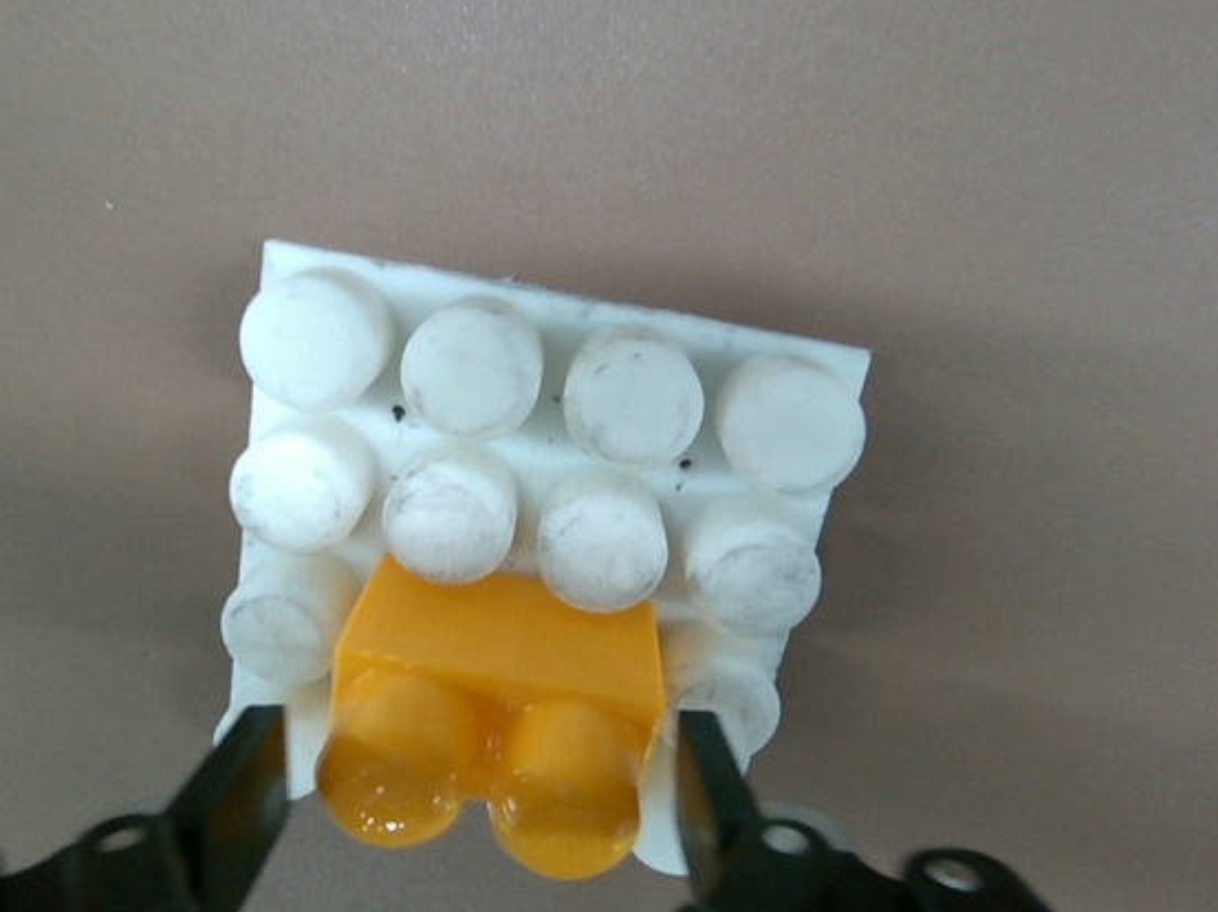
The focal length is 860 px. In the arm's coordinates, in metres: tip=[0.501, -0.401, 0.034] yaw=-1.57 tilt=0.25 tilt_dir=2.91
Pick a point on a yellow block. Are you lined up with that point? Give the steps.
Yellow block: at (496, 732)
Spot straight below the gripper: (481, 744)
Offset right in the picture ≈ 0.004 m
Offset up in the picture ≈ 0.007 m
Picture right, in the arm's axes = (cos(yaw), sin(yaw)) = (cos(-1.57), sin(-1.57)) = (0.001, -1.000)
Picture up, in the arm's axes = (-sin(yaw), cos(yaw)) = (1.000, 0.001)
Move = offset right × picture right + offset up × picture up = 0.004 × (0.001, -1.000) + 0.007 × (1.000, 0.001) = (0.007, -0.004) m
Goal = tip + move = (0.501, -0.401) + (0.007, -0.004) = (0.508, -0.405) m
Length of the move = √(0.007² + (-0.004)²) = 0.008 m
Lined up (within 0.02 m)? 0.008 < 0.02, so yes
